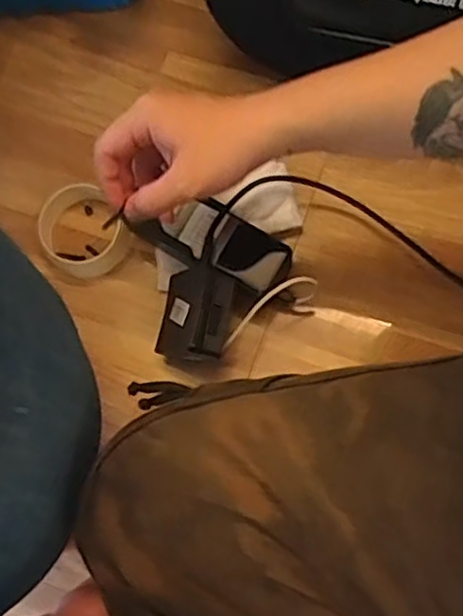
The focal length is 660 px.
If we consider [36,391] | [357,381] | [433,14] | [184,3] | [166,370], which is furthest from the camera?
[184,3]

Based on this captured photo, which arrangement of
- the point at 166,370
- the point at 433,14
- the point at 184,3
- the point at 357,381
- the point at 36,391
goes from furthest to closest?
the point at 184,3 > the point at 166,370 > the point at 433,14 > the point at 357,381 > the point at 36,391

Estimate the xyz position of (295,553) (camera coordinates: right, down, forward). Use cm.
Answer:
(3.7, 14.1, 36.4)

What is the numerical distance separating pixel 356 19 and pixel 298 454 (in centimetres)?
38.1

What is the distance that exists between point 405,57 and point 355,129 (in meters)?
0.051

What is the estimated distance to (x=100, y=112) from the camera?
702 millimetres

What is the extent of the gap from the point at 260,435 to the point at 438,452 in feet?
0.364

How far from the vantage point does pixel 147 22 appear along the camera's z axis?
2.389ft

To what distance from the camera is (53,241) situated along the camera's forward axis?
665mm

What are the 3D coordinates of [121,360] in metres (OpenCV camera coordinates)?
(-0.106, 0.053, 0.640)

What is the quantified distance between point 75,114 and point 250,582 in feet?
1.698

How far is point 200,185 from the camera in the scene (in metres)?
0.486

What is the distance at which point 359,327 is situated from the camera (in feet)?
2.062

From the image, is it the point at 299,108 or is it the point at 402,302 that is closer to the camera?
the point at 299,108

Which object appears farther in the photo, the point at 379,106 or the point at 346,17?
the point at 346,17

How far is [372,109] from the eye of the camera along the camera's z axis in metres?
0.446

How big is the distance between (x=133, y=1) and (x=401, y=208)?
0.347 m

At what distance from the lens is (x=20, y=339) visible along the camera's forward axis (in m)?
0.350

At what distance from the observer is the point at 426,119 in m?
0.441

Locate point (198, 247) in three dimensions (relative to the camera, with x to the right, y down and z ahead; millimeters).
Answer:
(-29, -51, 609)

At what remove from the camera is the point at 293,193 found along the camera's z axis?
652 millimetres

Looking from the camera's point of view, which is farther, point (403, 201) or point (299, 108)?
point (403, 201)

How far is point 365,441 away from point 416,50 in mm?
246
